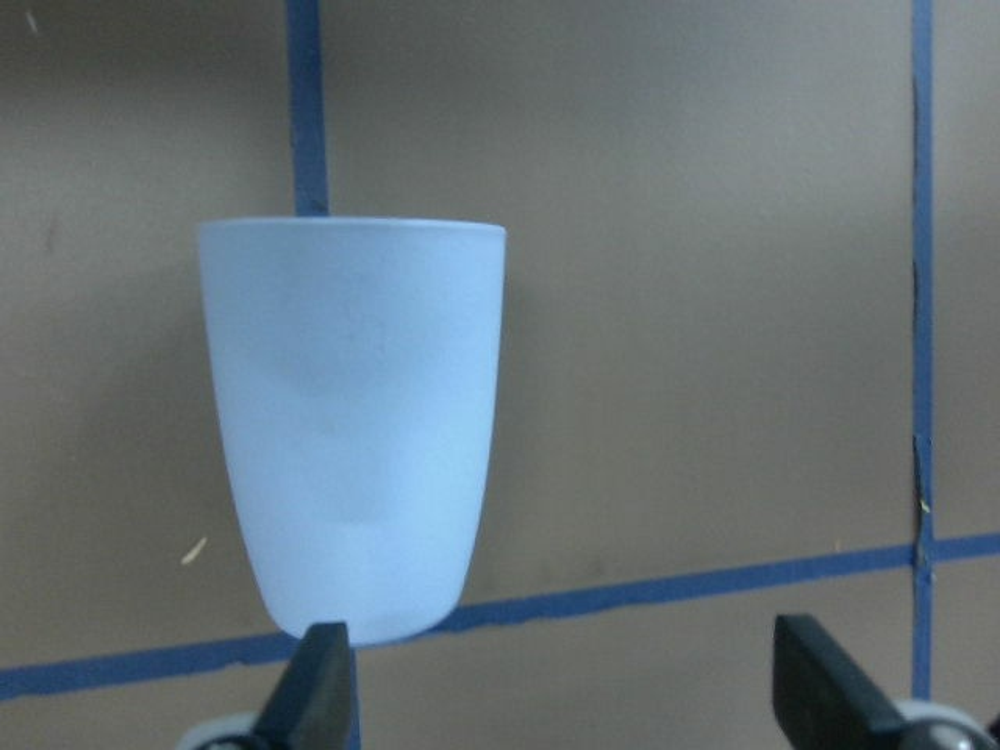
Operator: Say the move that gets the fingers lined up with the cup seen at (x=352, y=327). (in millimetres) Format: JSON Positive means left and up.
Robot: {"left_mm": 46, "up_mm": 68}
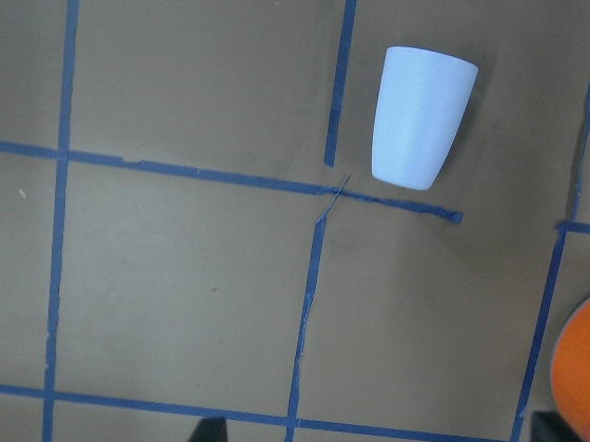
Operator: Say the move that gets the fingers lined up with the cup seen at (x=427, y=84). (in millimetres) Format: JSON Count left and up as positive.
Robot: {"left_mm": -55, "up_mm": 163}
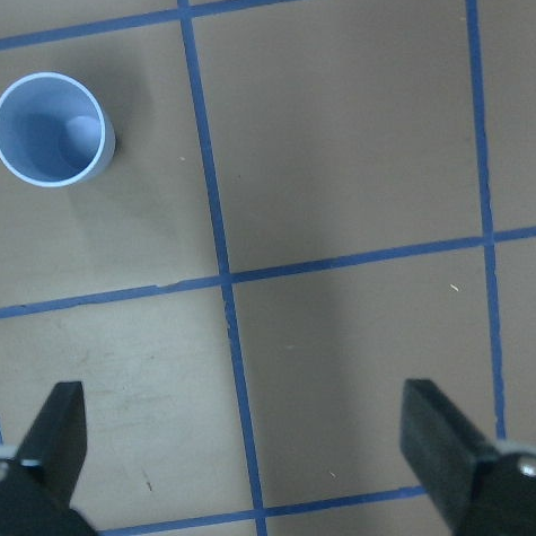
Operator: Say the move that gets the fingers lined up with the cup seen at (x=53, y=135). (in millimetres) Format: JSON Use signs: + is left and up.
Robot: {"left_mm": 149, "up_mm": 85}
